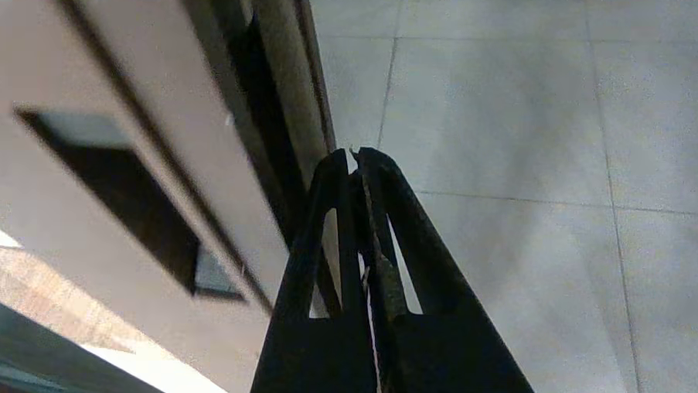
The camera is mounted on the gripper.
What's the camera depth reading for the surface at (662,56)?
Approx. 150 centimeters
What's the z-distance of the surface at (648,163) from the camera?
Approx. 133 centimeters
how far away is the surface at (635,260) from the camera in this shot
Approx. 121 centimeters
